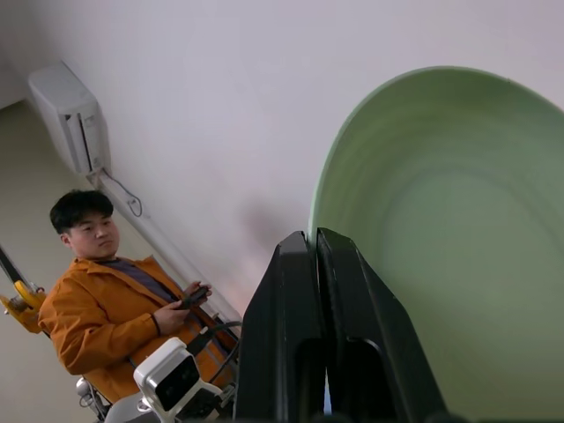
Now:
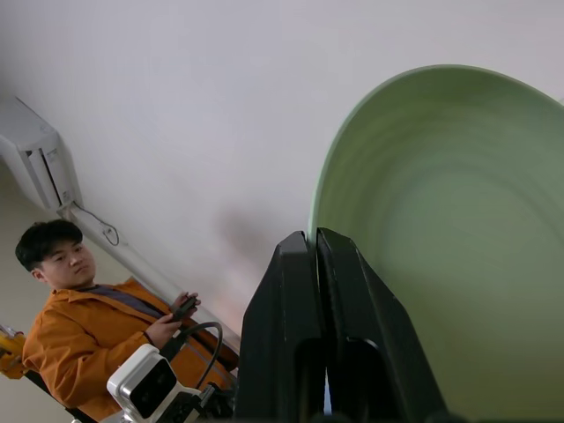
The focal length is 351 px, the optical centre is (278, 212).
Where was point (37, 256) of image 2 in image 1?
[68, 222]
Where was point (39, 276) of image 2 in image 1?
[66, 241]
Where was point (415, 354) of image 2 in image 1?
on the gripper
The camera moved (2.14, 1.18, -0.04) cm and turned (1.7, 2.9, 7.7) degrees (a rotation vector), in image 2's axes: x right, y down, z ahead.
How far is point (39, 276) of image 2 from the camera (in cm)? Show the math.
In image 1: (66, 241)
Lens distortion: small
With the camera's turn undone = (66, 241) rotated by (-1.7, -2.9, -7.7) degrees = (47, 283)
Disparity in x = 47 - 39 = 8 px, too small to triangulate
Estimated depth: about 101.9 cm
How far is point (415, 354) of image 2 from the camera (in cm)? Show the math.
In image 1: it moves with the camera, so can't triangulate
Estimated depth: about 6.3 cm
